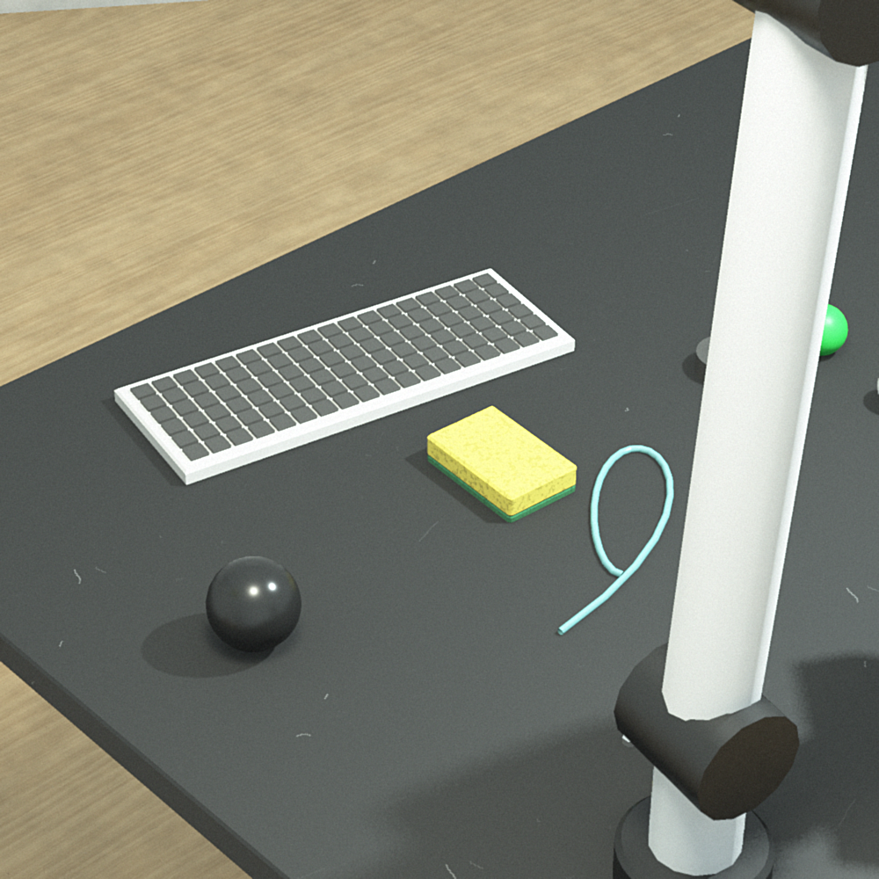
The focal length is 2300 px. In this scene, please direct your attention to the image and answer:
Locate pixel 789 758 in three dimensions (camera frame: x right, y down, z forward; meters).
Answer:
(0.206, 0.188, 1.353)

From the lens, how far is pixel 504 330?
1.915 metres

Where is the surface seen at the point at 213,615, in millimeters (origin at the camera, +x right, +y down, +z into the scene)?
(-156, 121, 1583)

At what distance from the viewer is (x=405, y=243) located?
205.4 cm

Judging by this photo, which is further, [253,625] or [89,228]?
[89,228]

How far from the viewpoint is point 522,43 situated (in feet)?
14.007

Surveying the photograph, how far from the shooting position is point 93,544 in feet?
5.604

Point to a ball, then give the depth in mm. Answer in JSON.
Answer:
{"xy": [253, 604], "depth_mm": 1569}

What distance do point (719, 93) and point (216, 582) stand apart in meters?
0.935

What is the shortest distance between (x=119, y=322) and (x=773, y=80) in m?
2.491

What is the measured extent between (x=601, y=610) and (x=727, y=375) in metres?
0.477

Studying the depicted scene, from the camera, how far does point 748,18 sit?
4355 millimetres

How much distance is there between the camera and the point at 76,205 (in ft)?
12.433

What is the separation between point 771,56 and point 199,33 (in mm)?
3309

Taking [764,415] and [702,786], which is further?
[702,786]

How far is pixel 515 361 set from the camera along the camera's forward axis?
74.18 inches

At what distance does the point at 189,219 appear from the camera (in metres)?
3.754

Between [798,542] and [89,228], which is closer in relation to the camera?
[798,542]
